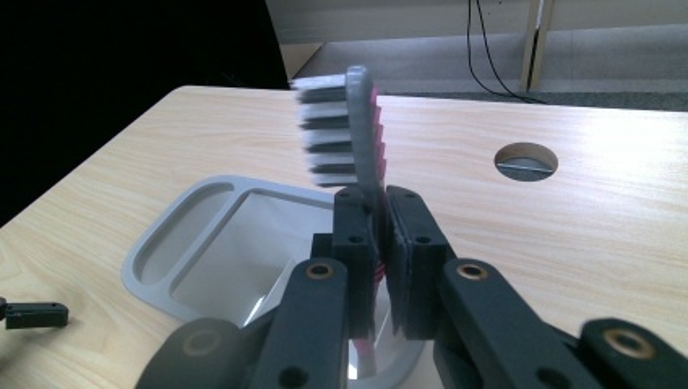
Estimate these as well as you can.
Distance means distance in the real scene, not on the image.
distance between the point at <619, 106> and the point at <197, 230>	143.0 centimeters
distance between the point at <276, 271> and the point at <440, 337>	19.6 centimeters
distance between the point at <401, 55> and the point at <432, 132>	152.1 centimeters
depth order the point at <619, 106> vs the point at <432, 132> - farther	the point at <619, 106>
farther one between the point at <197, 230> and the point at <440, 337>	the point at <197, 230>
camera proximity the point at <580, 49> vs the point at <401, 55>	the point at <580, 49>
